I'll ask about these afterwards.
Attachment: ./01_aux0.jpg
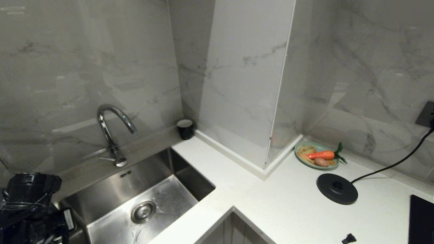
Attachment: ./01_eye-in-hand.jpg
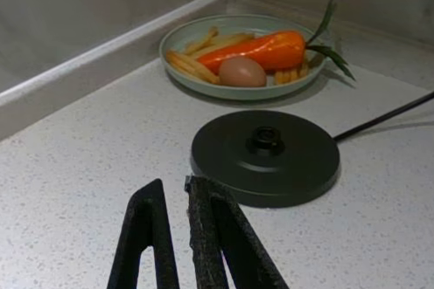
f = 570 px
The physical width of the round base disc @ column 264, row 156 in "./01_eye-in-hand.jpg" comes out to 0.140 m.
